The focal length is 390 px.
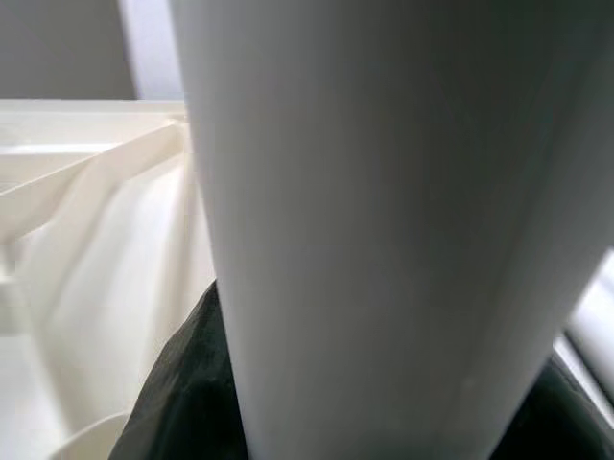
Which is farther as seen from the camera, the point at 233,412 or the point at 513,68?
the point at 233,412

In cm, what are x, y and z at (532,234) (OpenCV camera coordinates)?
(2.8, 0.1, 4.8)

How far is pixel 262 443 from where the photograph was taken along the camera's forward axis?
2.42 inches

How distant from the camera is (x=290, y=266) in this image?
0.172 ft

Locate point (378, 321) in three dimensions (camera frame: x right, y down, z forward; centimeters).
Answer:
(1.0, 1.3, 5.2)

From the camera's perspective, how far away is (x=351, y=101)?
0.141ft

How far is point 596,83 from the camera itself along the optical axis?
41 mm

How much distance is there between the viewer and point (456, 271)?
4.9 centimetres

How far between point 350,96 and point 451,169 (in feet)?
0.046

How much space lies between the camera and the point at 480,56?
40 mm

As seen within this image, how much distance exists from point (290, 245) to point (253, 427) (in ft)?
0.104

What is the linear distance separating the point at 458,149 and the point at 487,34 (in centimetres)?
1.2

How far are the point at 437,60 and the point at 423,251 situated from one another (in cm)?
2.2

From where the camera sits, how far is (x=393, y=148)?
4.4 centimetres

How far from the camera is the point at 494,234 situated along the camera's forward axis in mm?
47

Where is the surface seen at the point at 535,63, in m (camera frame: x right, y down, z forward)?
(0.024, -0.017, 0.040)

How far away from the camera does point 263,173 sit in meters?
0.050
